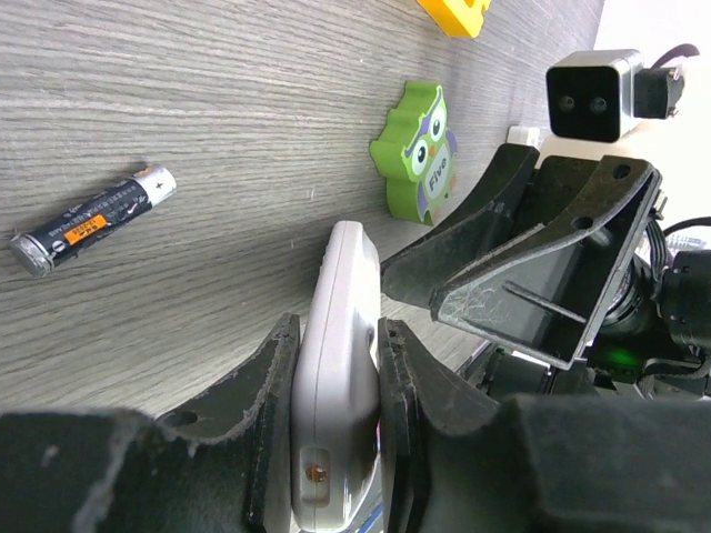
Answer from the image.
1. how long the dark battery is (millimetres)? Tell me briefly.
It's about 42mm long.
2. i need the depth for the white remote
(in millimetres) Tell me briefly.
Roughly 122mm from the viewpoint.
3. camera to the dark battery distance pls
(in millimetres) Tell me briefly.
The depth is 116mm.
